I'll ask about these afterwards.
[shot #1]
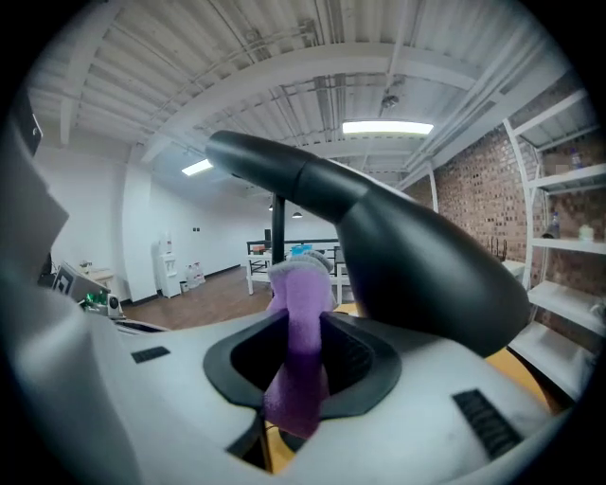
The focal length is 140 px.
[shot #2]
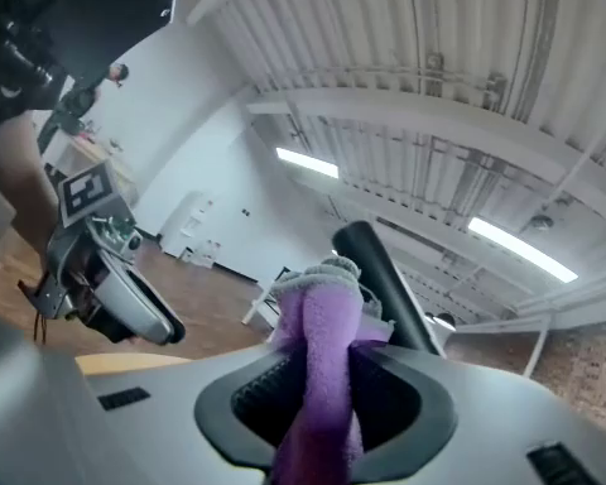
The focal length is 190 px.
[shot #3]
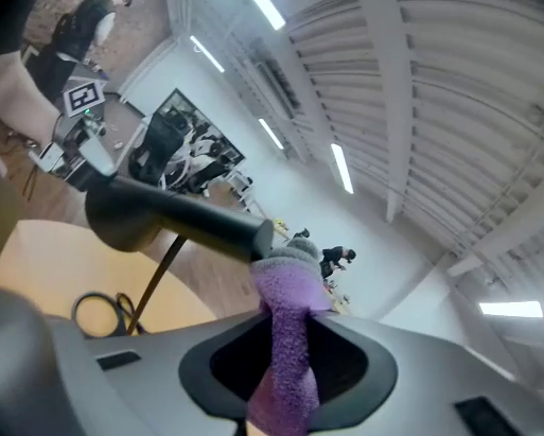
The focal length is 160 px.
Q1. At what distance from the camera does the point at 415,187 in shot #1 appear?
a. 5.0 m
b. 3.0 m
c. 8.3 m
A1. b. 3.0 m

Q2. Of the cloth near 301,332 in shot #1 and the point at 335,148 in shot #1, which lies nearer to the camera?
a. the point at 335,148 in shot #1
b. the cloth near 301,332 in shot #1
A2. b. the cloth near 301,332 in shot #1

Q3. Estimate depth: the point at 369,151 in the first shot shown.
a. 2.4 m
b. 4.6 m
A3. a. 2.4 m

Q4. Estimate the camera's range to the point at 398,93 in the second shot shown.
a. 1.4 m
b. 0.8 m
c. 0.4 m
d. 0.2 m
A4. a. 1.4 m

